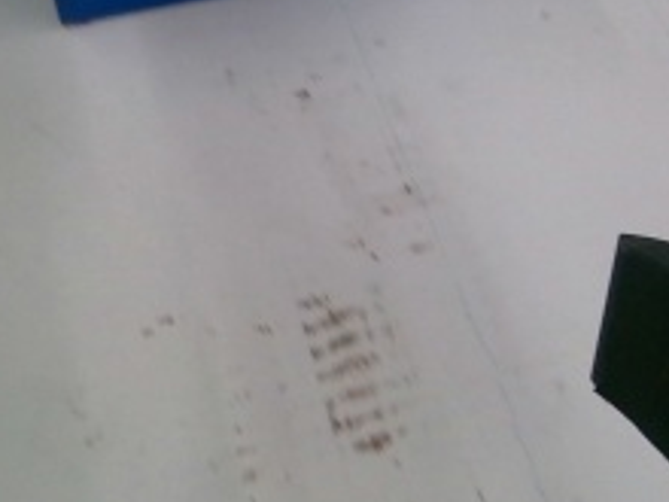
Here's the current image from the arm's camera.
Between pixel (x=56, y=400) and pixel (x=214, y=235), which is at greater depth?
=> Pixel (x=214, y=235), by depth.
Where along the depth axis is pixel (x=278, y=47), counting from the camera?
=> 36.9 centimetres from the camera.
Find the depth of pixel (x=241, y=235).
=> 32.1 centimetres from the camera.
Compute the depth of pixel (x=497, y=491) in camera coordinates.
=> It's 29.6 centimetres away.
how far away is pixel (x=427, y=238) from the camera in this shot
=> Roughly 33.6 centimetres from the viewpoint.
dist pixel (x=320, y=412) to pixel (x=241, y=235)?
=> approx 9.0 centimetres
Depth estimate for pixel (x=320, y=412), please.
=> It's roughly 29.4 centimetres from the lens.
